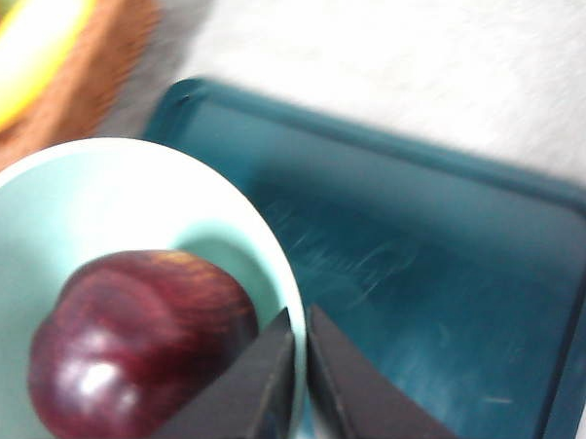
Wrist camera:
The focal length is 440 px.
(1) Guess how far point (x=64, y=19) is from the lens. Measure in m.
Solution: Estimated at 0.244 metres.
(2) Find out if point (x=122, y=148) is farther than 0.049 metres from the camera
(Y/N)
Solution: Y
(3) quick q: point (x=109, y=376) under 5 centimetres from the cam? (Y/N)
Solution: N
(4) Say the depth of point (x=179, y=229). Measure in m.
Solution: About 0.149 metres.
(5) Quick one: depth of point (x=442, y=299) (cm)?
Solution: Approximately 21.4 centimetres.
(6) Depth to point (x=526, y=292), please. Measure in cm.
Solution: Point (x=526, y=292) sits about 20.6 centimetres away.
